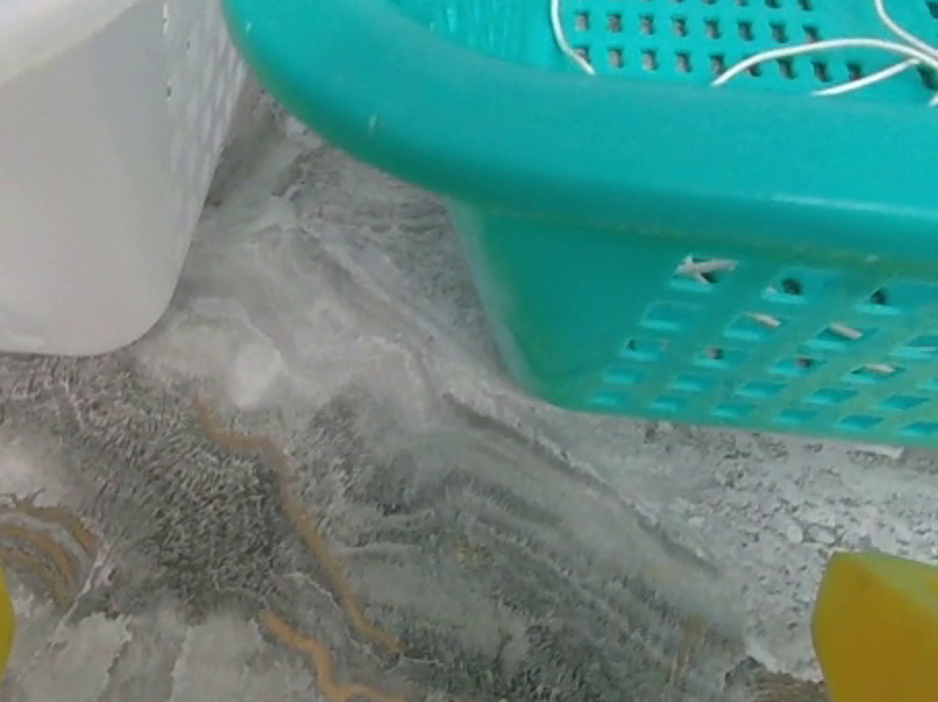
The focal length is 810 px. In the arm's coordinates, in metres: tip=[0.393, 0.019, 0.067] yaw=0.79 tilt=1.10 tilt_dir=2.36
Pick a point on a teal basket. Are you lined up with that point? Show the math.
Teal basket: pixel (846, 221)
Going straight down, the gripper lands at: (413, 695)
Offset right in the picture: about 0.030 m
Offset up in the picture: about 0.009 m
Picture right, in the arm's axes = (cos(yaw), sin(yaw)) = (cos(0.79), sin(0.79)) = (0.704, 0.710)
Picture up, in the arm's axes = (-sin(yaw), cos(yaw)) = (-0.710, 0.704)
Move = offset right * picture right + offset up * picture up = 0.030 * (0.704, 0.710) + 0.009 * (-0.710, 0.704) = (0.015, 0.028) m
Target = tip + move = (0.393, 0.019) + (0.015, 0.028) = (0.408, 0.047) m
Distance to move = sqrt(0.015^2 + 0.028^2) = 0.032 m
Lined up (within 0.02 m)? 0.032 >= 0.02, so no
